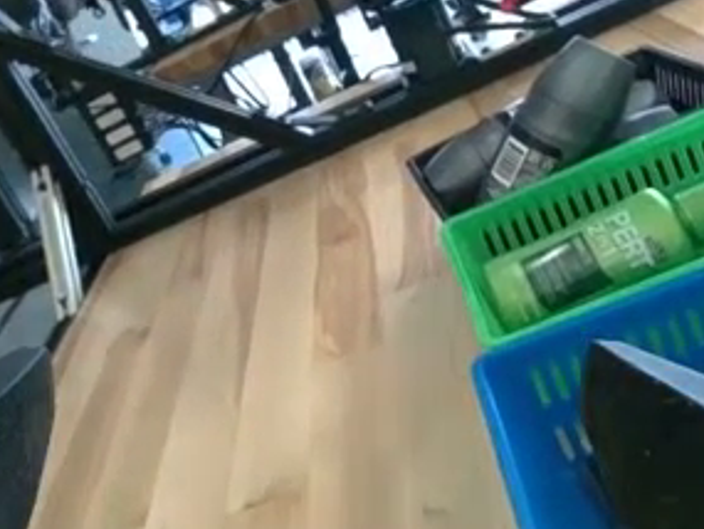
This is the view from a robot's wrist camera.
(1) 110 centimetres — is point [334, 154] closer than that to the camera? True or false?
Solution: True.
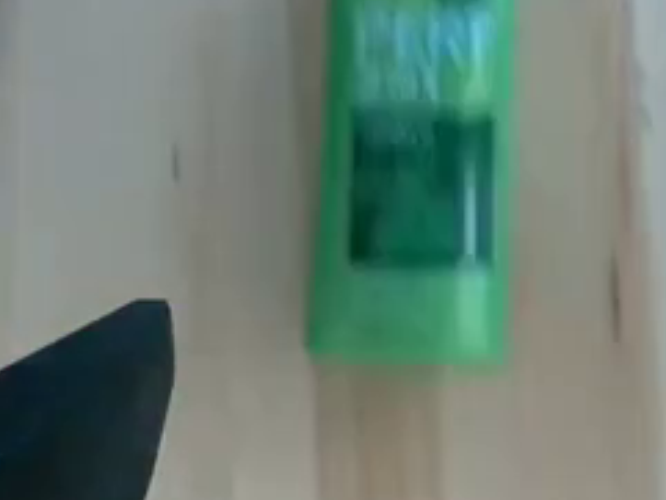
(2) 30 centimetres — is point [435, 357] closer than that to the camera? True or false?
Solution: True.
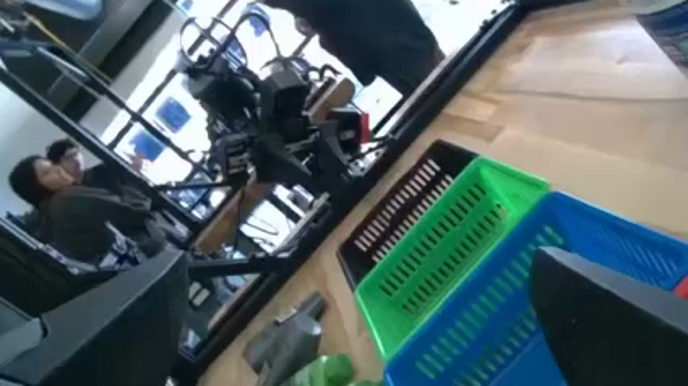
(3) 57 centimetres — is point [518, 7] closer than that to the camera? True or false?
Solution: False.
